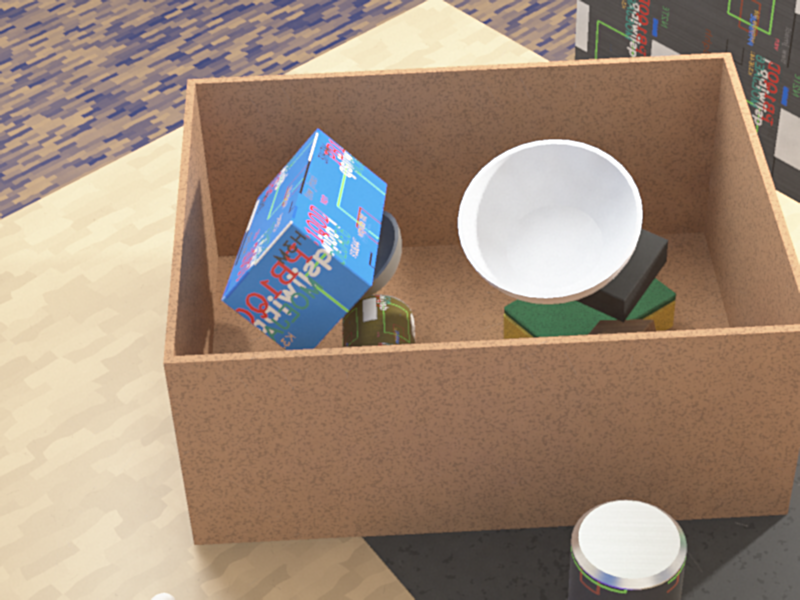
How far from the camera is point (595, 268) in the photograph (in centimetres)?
116.2

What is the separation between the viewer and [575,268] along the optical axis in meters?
1.166

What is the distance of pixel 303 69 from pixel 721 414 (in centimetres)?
62.8

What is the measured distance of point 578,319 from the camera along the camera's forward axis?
4.132 ft

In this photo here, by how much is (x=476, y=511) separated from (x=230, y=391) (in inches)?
7.71

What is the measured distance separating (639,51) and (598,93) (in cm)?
53.6

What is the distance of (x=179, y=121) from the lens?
301.7 centimetres

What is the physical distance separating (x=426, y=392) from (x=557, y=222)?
0.184m

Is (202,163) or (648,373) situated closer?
(648,373)

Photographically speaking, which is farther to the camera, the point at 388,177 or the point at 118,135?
the point at 118,135

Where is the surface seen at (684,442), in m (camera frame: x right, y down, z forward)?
(0.183, 0.092, 1.111)

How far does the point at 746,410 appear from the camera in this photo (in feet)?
3.589

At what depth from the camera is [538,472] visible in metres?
1.125

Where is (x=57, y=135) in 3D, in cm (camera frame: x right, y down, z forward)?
(-59.5, -28.6, 299.7)

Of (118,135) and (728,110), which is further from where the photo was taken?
(118,135)

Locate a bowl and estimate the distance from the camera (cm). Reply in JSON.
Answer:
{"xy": [550, 221], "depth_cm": 118.7}

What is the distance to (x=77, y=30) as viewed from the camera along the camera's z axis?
3243 millimetres

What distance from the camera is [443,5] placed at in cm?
164.7
